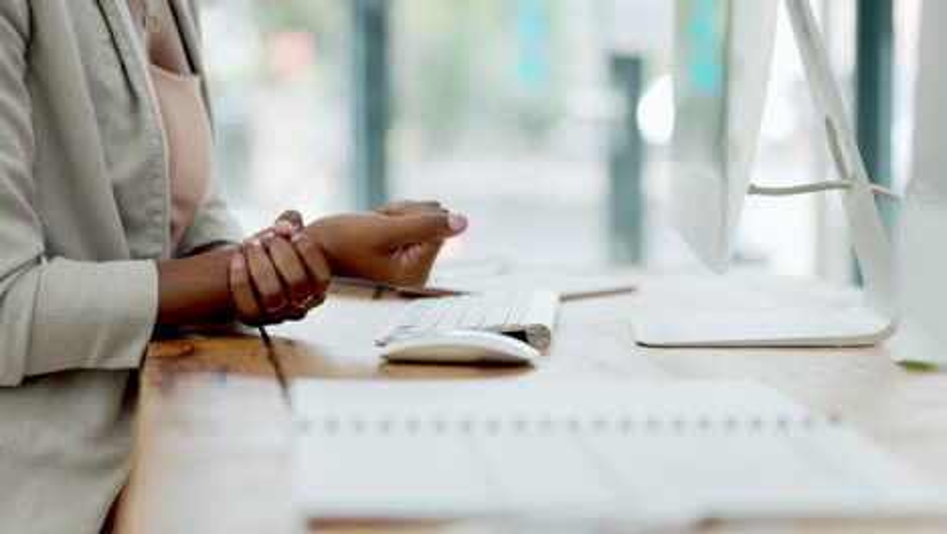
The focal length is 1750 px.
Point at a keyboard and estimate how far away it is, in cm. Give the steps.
Pixel: (480, 316)
Edge pixels: (381, 332), (555, 312)
Span in pixels = sqrt((555 - 381)^2 + (332 - 312)^2) = 175 px
Physical span ≈ 14.2 cm
Depth = focal length * physical span / span in pixels = 1750 * 14.2 / 175 = 142.0 cm
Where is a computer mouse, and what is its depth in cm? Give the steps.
Pixel: (460, 348)
Edge pixels: (383, 348), (539, 352)
Span in pixels = sqrt((539 - 383)^2 + (352 - 348)^2) = 156 px
Physical span ≈ 10.9 cm
Depth = focal length * physical span / span in pixels = 1750 * 10.9 / 156 = 122.3 cm
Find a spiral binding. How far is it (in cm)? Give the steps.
Pixel: (555, 425)
Edge pixels: (300, 425), (838, 421)
Span in pixels = sqrt((838 - 300)^2 + (425 - 421)^2) = 538 px
Physical span ≈ 30.6 cm
Depth = focal length * physical span / span in pixels = 1750 * 30.6 / 538 = 99.5 cm
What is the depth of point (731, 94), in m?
1.237
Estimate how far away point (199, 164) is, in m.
1.541
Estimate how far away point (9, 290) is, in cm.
124.8
